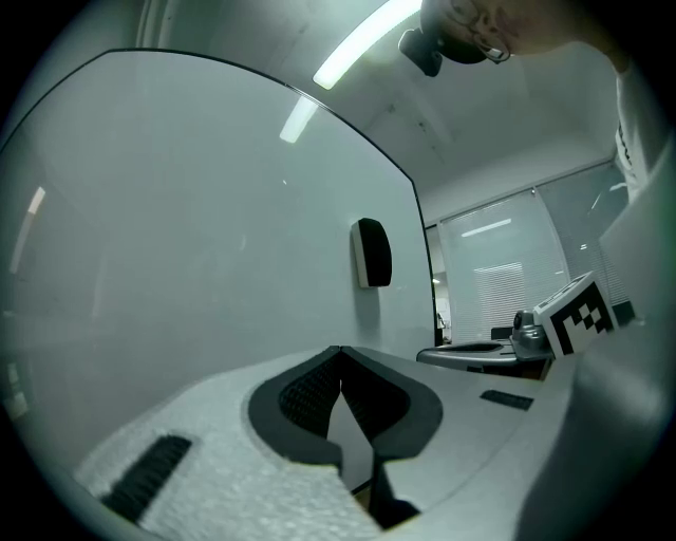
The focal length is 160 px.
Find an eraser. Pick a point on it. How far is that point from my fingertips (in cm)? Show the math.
Where the fingertips would meet: pixel (348, 343), depth: about 11.0 cm
Eraser: pixel (370, 255), depth: about 23.8 cm
Forward = object depth - fingertip depth = 23.8 - 11.0 = 12.8 cm
Right of the fingertips: about 4.1 cm
Down from the fingertips: about -7.7 cm
Distance = sqrt(forward^2 + right^2 + down^2) = sqrt(12.8^2 + 4.1^2 + (-7.7)^2) = 15.5 cm
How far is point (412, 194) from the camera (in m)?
0.52
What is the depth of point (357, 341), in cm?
22.3
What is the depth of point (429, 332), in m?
0.38
